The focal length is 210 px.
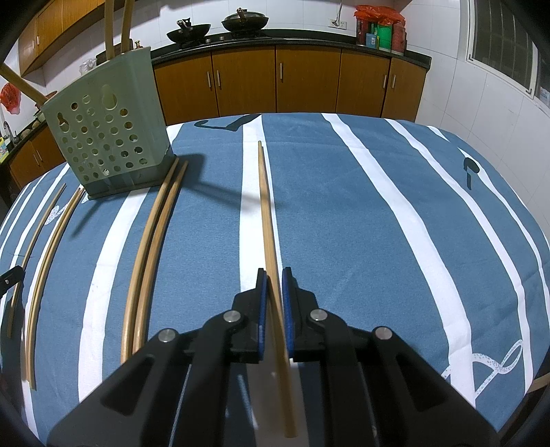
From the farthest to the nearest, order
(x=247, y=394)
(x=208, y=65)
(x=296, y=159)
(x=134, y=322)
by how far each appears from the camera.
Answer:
(x=208, y=65) → (x=296, y=159) → (x=134, y=322) → (x=247, y=394)

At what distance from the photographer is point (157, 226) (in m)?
0.158

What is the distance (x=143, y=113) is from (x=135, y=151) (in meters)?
0.042

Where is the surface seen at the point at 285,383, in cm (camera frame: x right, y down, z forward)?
(0.6, 8.6, 9.0)

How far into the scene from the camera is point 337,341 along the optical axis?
6.1 centimetres

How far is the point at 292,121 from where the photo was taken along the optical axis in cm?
30.0

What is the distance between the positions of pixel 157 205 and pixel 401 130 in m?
0.396

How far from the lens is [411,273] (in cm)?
13.1

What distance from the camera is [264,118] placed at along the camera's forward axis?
0.307m

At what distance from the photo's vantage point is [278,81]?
1.119 meters

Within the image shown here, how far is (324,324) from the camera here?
0.232 feet

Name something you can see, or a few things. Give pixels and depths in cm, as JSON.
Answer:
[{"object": "holder", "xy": [106, 130], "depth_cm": 14.1}]

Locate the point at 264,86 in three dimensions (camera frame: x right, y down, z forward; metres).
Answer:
(-0.056, -0.875, 1.137)

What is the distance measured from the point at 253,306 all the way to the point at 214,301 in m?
0.051

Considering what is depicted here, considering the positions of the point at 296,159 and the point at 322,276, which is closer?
the point at 322,276

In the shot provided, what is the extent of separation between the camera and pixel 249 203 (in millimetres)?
181

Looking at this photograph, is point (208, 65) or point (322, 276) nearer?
point (322, 276)

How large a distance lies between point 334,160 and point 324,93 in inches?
50.86
